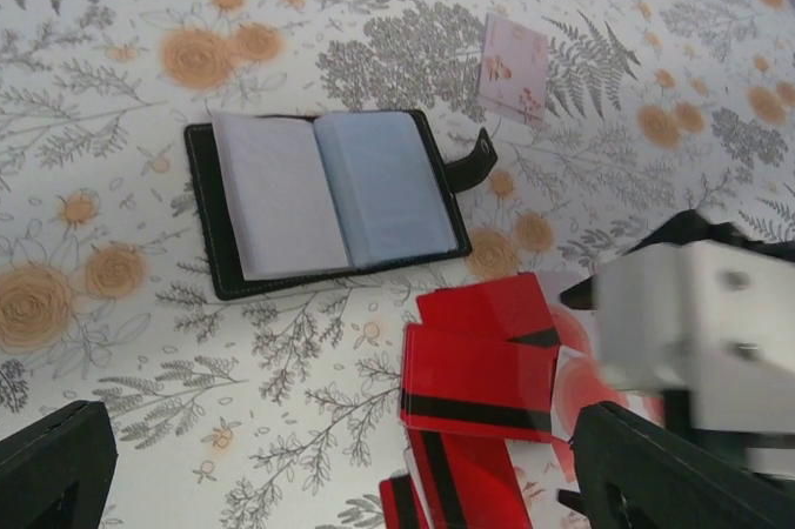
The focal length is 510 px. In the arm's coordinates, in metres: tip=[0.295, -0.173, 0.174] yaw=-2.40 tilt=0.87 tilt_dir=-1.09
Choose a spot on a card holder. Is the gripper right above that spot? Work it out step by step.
Card holder: pixel (329, 200)
Spot straight below the gripper: (245, 445)
Offset right in the picture ~ 0.040 m
Offset up in the picture ~ 0.132 m
Picture right, in the arm's axes = (cos(yaw), sin(yaw)) = (cos(-2.40), sin(-2.40)) = (-0.737, -0.675)
Picture up, in the arm's axes = (-sin(yaw), cos(yaw)) = (0.675, -0.737)
Move = offset right * picture right + offset up * picture up = 0.040 * (-0.737, -0.675) + 0.132 * (0.675, -0.737) = (0.060, -0.124) m
Goal = tip + move = (0.295, -0.173) + (0.060, -0.124) = (0.355, -0.297) m
Distance to move = sqrt(0.060**2 + (-0.124)**2) = 0.138 m
Lined up (within 0.02 m)? 0.138 >= 0.02, so no
